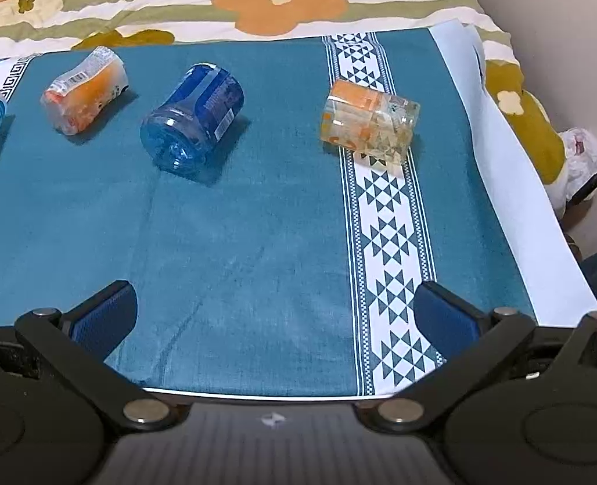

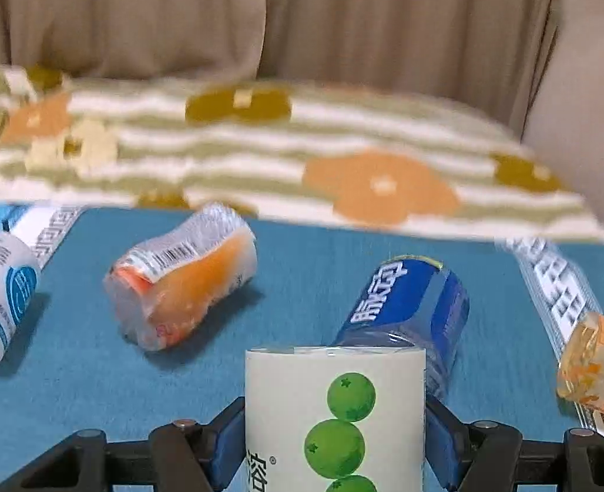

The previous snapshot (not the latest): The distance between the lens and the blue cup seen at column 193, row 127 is 33.0 centimeters.
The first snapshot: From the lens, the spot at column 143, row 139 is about 34.9 centimeters away.
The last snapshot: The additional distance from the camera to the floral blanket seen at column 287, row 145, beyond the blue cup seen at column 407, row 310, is 66.3 centimeters.
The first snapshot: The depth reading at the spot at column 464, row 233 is 34.3 centimeters.
